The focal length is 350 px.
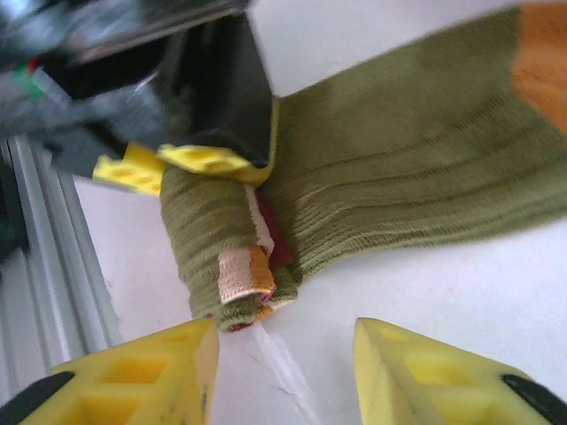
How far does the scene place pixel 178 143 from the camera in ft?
0.302

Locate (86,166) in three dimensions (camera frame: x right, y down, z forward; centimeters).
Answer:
(-5.8, -1.4, 10.2)

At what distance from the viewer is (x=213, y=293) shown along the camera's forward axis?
0.362 ft

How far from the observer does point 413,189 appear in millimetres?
127

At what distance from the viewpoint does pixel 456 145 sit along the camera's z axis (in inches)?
4.92

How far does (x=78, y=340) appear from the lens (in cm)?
18.2

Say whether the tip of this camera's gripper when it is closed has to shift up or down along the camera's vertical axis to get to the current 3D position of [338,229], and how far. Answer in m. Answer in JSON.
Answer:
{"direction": "up", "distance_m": 0.027}

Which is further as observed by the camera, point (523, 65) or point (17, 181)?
point (17, 181)

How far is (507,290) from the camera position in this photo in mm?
109

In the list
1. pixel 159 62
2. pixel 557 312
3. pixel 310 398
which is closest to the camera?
pixel 159 62

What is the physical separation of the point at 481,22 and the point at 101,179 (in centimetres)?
14.9

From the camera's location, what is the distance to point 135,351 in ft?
0.236

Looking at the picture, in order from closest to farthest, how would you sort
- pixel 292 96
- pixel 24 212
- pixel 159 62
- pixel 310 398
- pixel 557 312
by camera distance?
1. pixel 159 62
2. pixel 557 312
3. pixel 310 398
4. pixel 292 96
5. pixel 24 212

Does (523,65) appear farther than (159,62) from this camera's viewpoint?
Yes

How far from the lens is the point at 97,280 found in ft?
0.626

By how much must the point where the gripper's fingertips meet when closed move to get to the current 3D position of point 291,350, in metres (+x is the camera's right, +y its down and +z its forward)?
(0.003, 0.019, 0.039)

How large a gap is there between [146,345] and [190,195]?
5.3 centimetres

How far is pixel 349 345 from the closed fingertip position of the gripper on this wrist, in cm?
4.1

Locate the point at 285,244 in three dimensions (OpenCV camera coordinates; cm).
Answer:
(0.2, 1.3, 13.7)

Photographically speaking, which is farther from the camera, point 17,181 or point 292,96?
point 17,181

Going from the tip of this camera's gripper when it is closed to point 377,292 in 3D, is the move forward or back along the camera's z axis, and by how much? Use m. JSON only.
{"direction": "forward", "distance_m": 0.032}

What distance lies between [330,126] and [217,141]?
0.214ft

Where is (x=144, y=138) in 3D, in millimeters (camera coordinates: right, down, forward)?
(-35, -19, 88)

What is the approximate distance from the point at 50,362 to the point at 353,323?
171mm

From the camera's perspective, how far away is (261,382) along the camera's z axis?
5.31 inches

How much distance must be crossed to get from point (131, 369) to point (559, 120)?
5.61 inches
